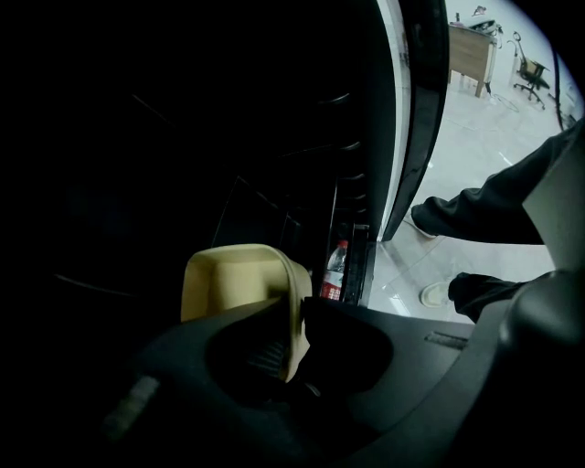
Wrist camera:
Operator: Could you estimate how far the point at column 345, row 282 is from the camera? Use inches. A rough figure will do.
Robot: Somewhere near 12 in.
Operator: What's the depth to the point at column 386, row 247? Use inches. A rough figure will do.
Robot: The camera is 24 in from the point at column 386, row 247.
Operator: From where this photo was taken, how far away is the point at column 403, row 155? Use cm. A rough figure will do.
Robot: Somewhere near 17 cm.
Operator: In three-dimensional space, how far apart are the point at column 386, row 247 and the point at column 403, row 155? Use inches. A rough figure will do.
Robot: It's about 22 in.
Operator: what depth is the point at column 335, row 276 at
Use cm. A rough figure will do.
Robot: The point at column 335, row 276 sits about 38 cm away.
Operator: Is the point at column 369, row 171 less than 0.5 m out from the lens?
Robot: yes
